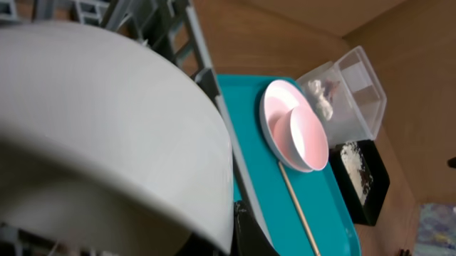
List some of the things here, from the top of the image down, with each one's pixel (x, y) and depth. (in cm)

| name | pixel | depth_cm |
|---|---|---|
| gray dish rack | [154, 24] | 25.9 |
| clear plastic container | [347, 95] | 46.7 |
| pink plate | [281, 97] | 46.0 |
| pink bowl | [300, 136] | 43.8 |
| teal tray | [318, 194] | 46.3 |
| wooden chopstick | [296, 202] | 39.4 |
| black box | [368, 214] | 54.7 |

